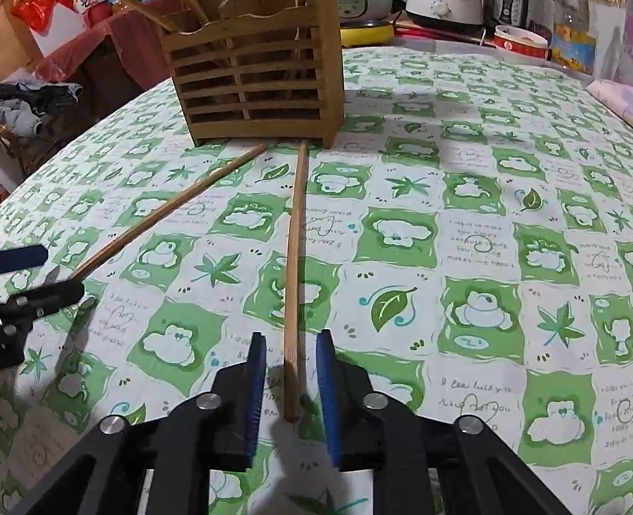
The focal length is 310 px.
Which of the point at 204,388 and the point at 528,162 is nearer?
the point at 204,388

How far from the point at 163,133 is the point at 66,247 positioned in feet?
0.610

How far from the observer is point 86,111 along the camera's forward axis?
1.561m

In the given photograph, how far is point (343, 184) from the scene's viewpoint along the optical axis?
0.691 feet

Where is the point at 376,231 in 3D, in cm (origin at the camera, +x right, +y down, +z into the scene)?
(3.4, -1.5, 17.7)

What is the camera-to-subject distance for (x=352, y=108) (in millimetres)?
299

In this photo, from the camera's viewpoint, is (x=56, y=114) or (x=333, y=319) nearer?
(x=333, y=319)

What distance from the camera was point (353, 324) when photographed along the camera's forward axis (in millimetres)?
141

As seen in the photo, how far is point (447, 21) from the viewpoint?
0.598 meters

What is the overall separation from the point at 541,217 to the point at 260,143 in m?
0.229

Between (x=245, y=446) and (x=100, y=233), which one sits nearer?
(x=245, y=446)

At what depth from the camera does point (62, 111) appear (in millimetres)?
1197

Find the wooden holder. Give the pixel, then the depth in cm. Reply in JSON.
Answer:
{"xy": [259, 73], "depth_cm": 22.0}

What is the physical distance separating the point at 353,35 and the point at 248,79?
459 mm

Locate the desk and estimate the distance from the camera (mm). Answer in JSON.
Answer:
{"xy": [519, 150], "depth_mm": 221}

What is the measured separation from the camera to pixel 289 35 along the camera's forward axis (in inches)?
7.40

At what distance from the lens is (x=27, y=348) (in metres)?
0.137

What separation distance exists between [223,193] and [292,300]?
11.1 cm

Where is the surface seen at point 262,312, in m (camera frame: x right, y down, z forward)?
(-0.026, 0.027, 0.150)
